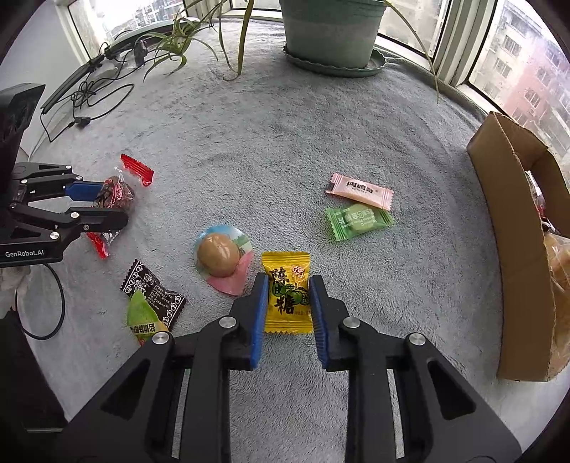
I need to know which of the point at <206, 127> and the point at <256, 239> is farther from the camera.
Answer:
The point at <206, 127>
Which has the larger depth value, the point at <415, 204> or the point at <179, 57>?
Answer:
The point at <179, 57>
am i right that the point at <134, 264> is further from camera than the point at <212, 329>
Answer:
Yep
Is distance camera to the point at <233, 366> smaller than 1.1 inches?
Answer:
Nope
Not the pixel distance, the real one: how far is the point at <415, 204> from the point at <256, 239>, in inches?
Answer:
4.9 inches
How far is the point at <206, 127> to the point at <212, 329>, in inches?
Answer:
7.6 inches
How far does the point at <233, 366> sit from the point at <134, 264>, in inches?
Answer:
4.5 inches
